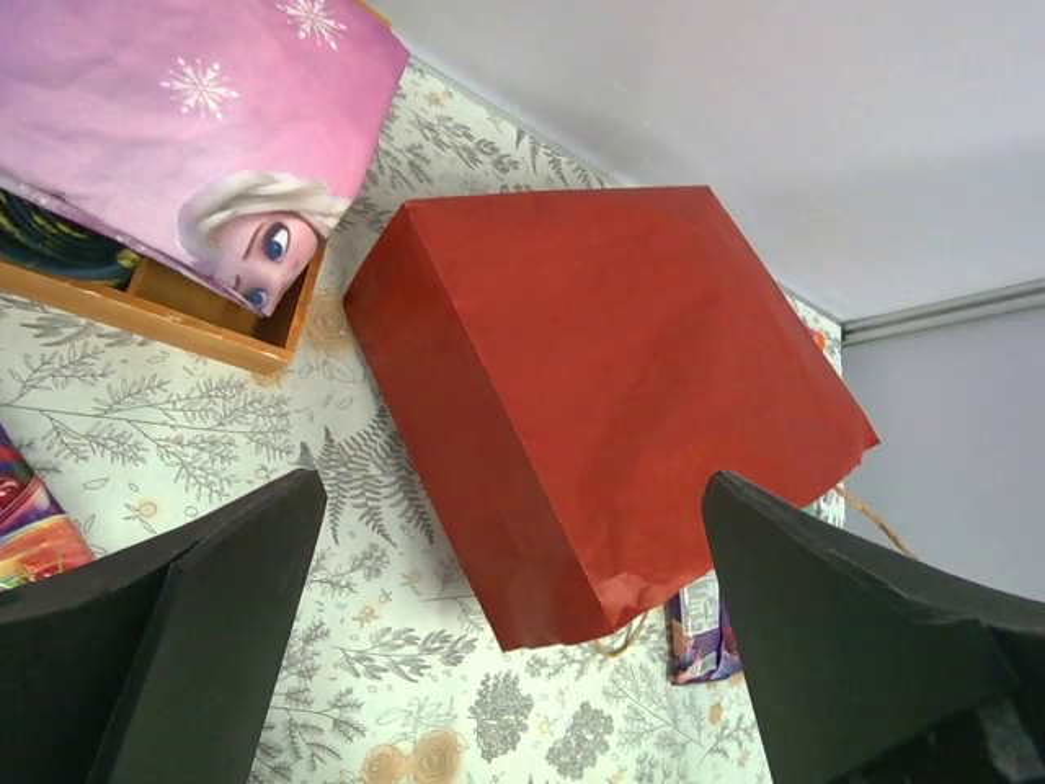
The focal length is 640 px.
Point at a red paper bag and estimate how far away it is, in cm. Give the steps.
Pixel: (582, 351)
Edges: (518, 193), (703, 571)
Size in pixels = sqrt((703 - 518)^2 + (571 - 193)^2) = 421 px
Real size ≈ 25.1 cm
Distance from the camera = focal length * real size / size in pixels = 640 * 25.1 / 421 = 38.2 cm
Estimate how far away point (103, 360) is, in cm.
35.1
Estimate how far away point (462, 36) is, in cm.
49.6
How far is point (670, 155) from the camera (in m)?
0.613
